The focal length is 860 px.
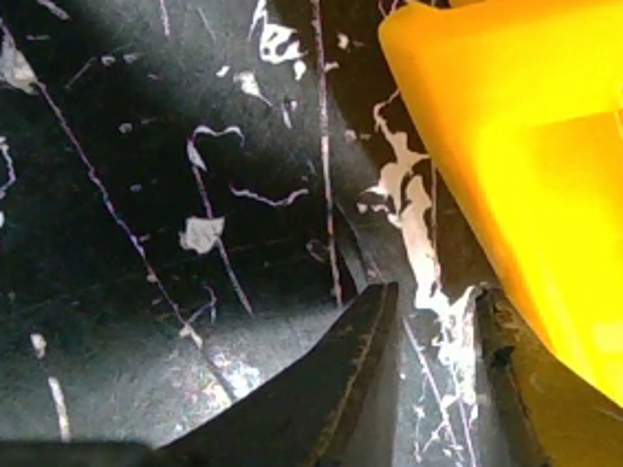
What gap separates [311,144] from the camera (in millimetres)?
134

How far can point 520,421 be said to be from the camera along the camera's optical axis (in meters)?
0.086

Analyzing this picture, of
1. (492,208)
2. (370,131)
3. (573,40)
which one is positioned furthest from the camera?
(370,131)

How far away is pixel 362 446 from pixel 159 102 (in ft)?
0.174

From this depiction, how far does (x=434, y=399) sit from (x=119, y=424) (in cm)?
6.9

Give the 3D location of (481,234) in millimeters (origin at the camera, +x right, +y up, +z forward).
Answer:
(26, 0, 127)

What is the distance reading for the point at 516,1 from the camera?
0.093 meters

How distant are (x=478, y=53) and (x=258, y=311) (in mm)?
63

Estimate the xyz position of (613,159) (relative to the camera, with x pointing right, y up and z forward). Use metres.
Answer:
(0.039, 0.010, 0.108)

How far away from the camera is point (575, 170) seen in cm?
11.1

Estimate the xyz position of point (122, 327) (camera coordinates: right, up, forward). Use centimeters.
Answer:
(-2.7, -1.3, 13.0)

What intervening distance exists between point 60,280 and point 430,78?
2.25 inches

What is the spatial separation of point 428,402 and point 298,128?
2.90 inches

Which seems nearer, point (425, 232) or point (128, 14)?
point (128, 14)

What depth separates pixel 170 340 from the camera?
136 millimetres

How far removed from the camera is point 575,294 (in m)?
0.128

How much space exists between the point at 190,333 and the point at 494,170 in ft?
0.181

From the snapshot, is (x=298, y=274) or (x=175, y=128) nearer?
(x=175, y=128)

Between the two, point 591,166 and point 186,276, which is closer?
point 591,166

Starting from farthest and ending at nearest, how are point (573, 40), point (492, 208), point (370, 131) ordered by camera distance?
point (370, 131) > point (492, 208) > point (573, 40)

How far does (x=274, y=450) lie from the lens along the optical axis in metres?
0.079

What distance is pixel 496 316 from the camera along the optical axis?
0.124 metres

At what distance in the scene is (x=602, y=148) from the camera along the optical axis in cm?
10.7
